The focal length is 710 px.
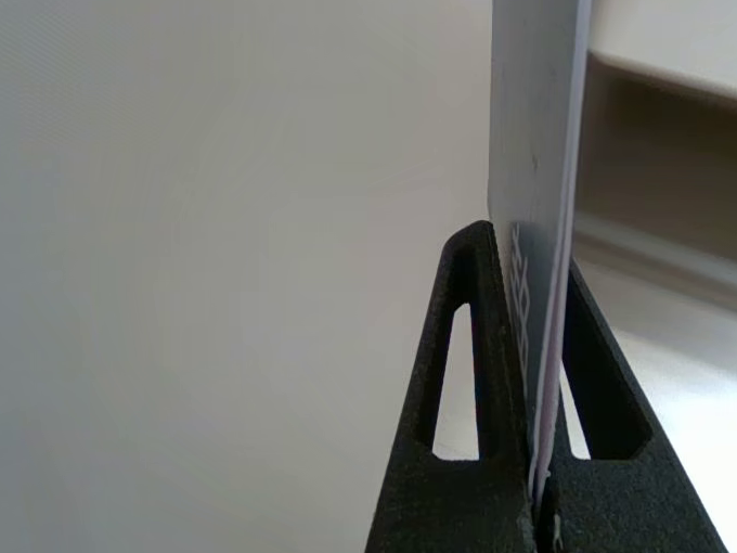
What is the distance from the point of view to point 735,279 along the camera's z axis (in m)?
1.056

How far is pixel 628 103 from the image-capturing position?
4.280ft

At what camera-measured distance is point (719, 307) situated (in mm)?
1077

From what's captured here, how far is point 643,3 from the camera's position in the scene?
3.240 ft

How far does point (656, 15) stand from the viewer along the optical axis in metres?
0.971

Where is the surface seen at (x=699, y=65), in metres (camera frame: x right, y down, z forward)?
(0.442, -0.281, 0.900)

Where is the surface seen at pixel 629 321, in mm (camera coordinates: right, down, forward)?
(406, 70, 1062)

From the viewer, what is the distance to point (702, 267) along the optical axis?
1.074 metres

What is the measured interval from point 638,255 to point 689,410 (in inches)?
10.13

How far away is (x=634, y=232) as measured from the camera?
112.3 centimetres

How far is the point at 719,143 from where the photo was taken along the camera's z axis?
1234 millimetres
